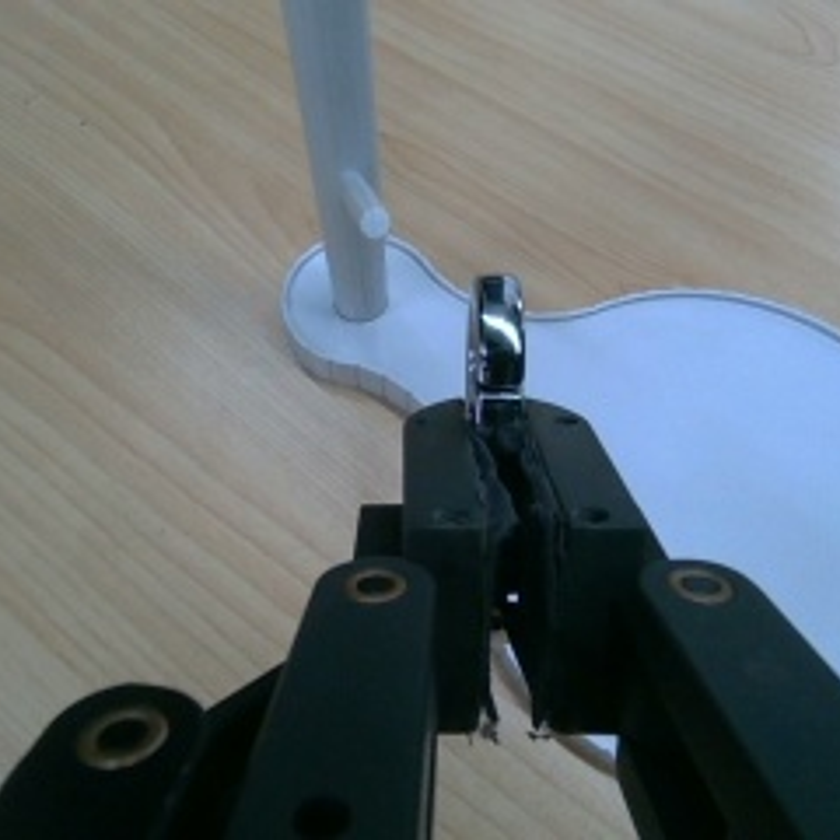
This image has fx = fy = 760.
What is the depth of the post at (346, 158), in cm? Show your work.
Real span ≈ 1.8 cm
Edge pixels: (310, 162), (376, 156)
Span in the image = √((376 - 310)² + (162 - 156)²) = 66 px
Distance = focal length · real span / span in the image = 760 · 1.8 / 66 = 20.7 cm
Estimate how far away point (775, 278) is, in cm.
29.8
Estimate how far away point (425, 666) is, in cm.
6.2
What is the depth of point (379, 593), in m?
0.074
